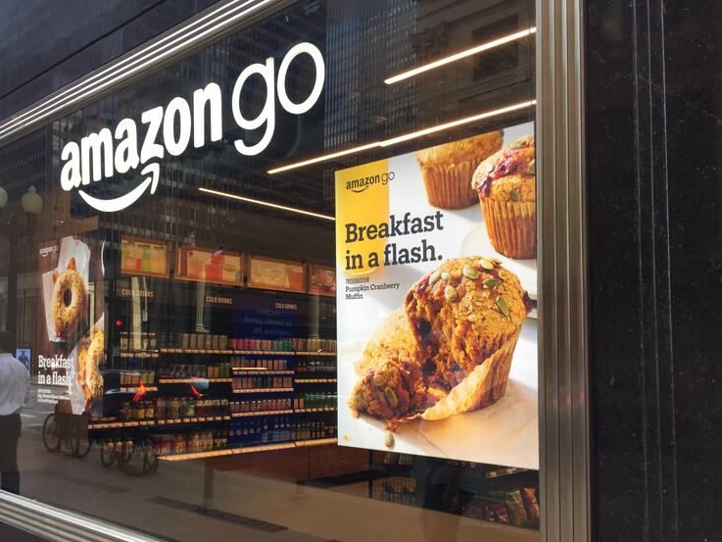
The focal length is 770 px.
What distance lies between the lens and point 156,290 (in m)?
5.07

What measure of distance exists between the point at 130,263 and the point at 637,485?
3840 millimetres

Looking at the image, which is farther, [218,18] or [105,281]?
[105,281]

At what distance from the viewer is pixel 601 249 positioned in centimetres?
254

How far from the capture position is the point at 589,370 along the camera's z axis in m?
2.53

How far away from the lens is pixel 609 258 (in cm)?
252

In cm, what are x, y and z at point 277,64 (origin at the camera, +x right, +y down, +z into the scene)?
(-46, -114, 425)

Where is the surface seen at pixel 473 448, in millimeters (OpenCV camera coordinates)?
(447, 704, 3068)

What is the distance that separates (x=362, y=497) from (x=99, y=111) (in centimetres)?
357

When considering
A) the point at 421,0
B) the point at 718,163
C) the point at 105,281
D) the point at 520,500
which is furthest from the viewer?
the point at 105,281

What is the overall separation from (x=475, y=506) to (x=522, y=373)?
584mm

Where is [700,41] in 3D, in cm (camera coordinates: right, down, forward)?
(105, -71, 240)

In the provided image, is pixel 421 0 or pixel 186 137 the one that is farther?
pixel 186 137

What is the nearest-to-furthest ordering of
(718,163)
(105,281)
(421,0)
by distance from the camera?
(718,163)
(421,0)
(105,281)

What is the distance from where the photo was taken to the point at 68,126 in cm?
591

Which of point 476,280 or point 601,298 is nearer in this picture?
point 601,298

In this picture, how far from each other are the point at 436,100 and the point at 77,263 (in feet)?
11.5

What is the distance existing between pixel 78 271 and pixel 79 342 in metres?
0.54

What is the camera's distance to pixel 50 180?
6.15m

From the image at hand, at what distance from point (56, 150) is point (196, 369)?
7.85 ft

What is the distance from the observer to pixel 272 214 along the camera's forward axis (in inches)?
168

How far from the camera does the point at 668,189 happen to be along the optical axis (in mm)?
2418

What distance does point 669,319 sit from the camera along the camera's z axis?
7.80 ft
